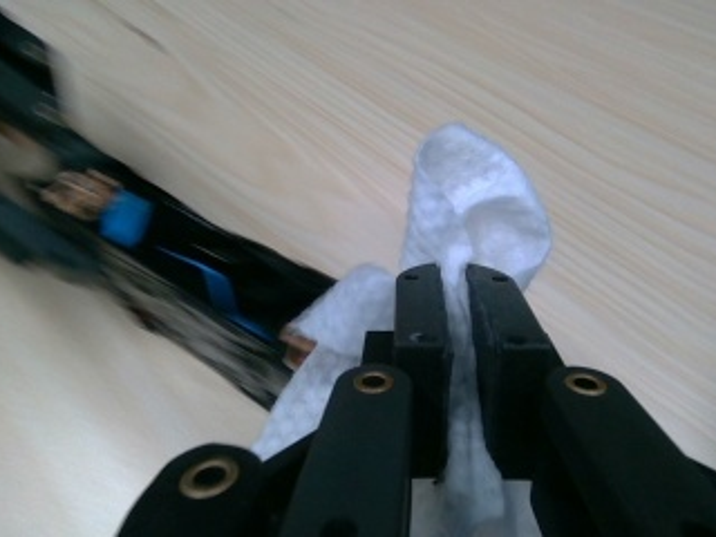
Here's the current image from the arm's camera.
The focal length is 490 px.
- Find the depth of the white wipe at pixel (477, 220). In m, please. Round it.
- ~0.15m
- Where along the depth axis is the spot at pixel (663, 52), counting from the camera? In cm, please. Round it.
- ~29cm
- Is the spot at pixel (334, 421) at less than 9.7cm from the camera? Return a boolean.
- true
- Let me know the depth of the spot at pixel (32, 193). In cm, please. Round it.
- ~15cm
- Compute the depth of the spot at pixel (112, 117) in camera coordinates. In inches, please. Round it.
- ~11in
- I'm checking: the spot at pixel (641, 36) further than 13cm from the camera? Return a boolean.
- true
